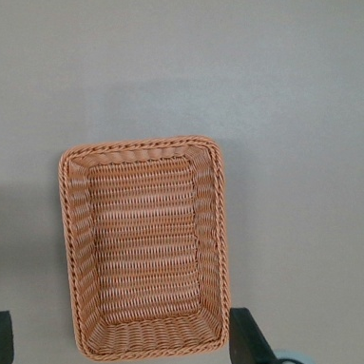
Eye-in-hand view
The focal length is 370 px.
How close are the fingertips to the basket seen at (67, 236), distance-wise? 403 mm
